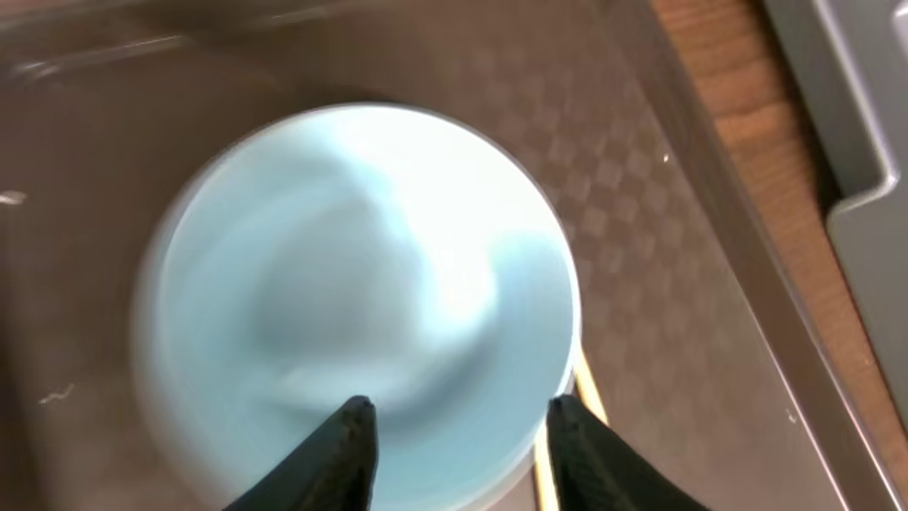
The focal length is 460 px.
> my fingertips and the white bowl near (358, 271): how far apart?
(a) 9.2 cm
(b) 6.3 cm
(a)
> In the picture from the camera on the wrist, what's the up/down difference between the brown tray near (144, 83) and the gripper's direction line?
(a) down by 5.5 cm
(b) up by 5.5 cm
(b)
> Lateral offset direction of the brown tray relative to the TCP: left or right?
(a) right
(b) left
(b)
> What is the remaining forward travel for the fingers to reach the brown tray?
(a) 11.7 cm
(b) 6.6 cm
(a)
